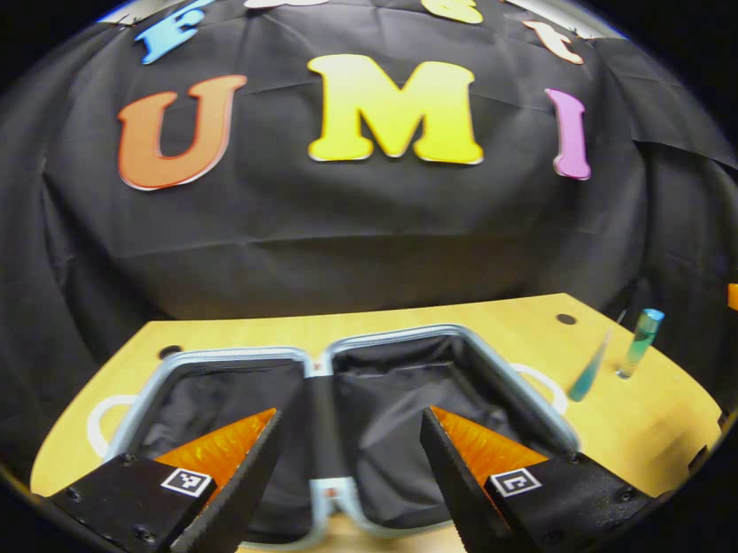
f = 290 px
### Tell me which of the surface at (345, 394) and the surface at (570, 235) sits nearer to the lens.
I'd say the surface at (345, 394).

### Checking: how far is the surface at (196, 460) from my camera right now?
Approximately 67mm.

### how far away is the surface at (261, 258) from the camera in this shot
Its depth is about 510mm.

### Now find how far the surface at (388, 317) is from the surface at (146, 241).
Approximately 547mm.

### Depth to the surface at (388, 317), please.
Somewhere near 566mm.

